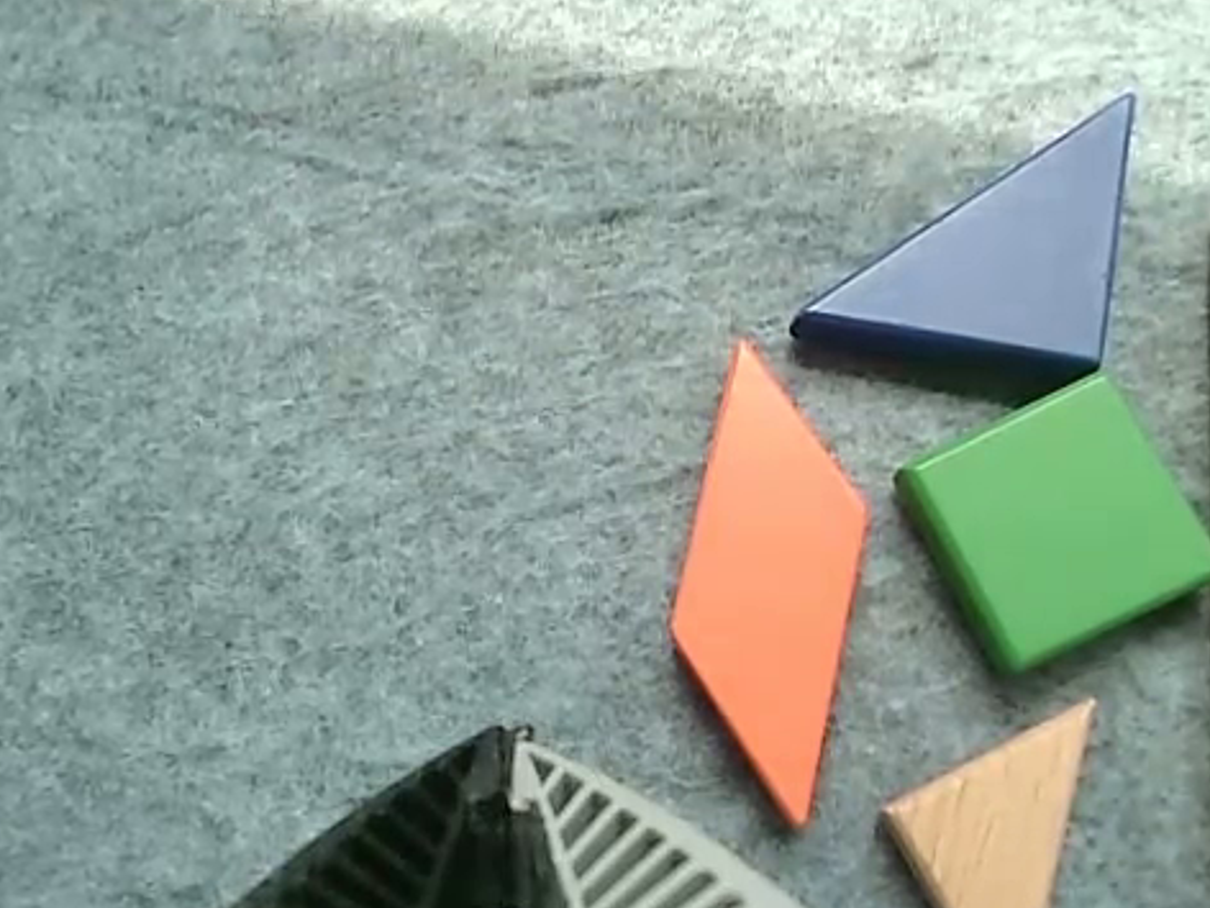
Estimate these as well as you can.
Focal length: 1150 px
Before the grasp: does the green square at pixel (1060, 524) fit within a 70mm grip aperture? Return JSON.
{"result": true}
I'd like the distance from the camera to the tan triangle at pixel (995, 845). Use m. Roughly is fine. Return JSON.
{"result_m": 0.16}
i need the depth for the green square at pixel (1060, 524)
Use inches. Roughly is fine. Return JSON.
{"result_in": 7}
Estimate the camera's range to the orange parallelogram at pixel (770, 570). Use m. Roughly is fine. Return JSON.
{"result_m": 0.17}
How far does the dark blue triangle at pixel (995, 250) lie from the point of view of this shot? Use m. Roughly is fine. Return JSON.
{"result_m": 0.18}
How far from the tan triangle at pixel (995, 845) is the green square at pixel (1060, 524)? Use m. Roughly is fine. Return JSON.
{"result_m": 0.05}
